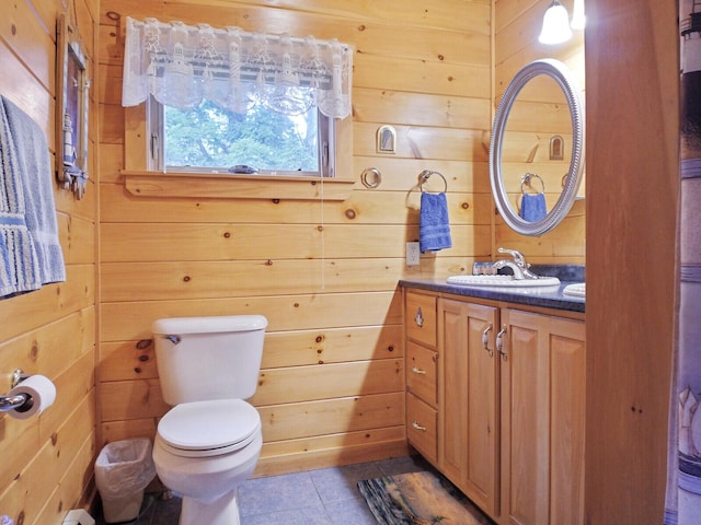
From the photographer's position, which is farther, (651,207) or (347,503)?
(347,503)

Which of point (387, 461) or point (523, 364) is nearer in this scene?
point (523, 364)

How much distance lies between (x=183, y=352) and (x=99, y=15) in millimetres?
1475

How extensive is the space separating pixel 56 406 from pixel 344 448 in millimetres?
1278

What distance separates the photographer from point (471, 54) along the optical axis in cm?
230

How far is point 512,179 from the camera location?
212 cm

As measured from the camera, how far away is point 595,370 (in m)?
0.53

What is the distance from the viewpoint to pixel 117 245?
1859 mm

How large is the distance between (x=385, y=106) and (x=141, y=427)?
1.90m

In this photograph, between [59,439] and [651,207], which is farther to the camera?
[59,439]

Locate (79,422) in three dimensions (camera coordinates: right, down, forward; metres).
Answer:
(-1.00, 0.59, 1.58)

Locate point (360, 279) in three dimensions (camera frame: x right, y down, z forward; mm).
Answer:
(52, 85, 2146)

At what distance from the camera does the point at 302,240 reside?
2061 millimetres

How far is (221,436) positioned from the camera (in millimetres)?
1379

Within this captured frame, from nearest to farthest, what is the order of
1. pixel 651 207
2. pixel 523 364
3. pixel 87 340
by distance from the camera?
pixel 651 207 < pixel 523 364 < pixel 87 340

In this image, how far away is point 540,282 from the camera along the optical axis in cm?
167

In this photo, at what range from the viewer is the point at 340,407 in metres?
2.13

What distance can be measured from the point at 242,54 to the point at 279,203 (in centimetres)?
68

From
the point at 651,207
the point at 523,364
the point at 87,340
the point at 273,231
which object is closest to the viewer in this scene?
the point at 651,207

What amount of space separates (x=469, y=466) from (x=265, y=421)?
941mm

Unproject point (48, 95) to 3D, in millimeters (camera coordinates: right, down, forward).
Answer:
(-895, -496, 1272)

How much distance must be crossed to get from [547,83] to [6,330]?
2132 millimetres

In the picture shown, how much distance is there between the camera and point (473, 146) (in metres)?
2.31
